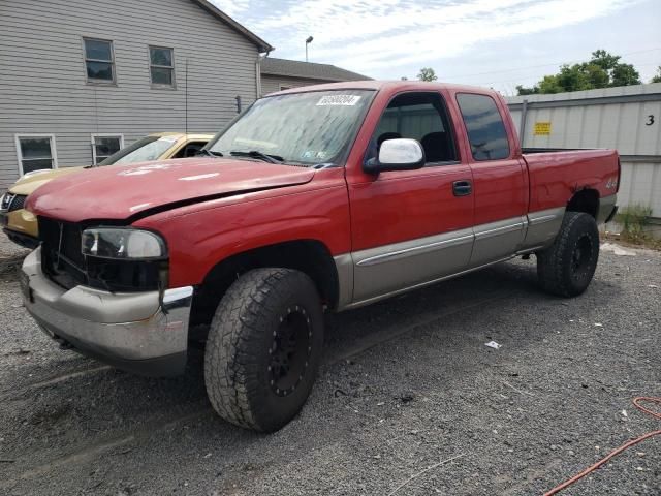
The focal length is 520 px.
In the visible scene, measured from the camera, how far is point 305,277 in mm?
2885

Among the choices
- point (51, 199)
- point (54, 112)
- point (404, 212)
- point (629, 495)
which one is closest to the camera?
point (629, 495)

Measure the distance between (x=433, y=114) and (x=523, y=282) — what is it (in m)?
2.61

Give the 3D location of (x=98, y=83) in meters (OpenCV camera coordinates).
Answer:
(-6.24, -4.43, 13.97)

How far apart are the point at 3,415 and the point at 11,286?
3096 millimetres

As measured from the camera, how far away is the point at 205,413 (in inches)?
120

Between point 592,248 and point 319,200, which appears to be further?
point 592,248

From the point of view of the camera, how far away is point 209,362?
8.48 feet

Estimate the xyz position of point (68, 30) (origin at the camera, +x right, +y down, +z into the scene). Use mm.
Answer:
(-6702, -5565, 13289)

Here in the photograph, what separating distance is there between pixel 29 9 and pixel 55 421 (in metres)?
13.1

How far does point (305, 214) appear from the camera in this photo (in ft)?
9.43

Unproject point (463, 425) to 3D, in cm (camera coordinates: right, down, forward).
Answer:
(74, 99, 289)

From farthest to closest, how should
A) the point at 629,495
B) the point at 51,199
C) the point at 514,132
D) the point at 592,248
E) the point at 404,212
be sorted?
1. the point at 592,248
2. the point at 514,132
3. the point at 404,212
4. the point at 51,199
5. the point at 629,495

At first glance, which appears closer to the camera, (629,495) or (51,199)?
(629,495)

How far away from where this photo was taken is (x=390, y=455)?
8.59 feet

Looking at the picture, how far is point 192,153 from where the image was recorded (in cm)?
673

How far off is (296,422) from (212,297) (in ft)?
2.81

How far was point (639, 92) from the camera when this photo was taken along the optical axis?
8.78 metres

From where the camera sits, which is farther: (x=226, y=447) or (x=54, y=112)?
(x=54, y=112)

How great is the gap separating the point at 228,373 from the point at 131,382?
4.09 feet

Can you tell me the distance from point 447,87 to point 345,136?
124cm

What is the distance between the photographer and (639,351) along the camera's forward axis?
3.90m

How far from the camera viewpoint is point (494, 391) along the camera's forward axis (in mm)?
3283
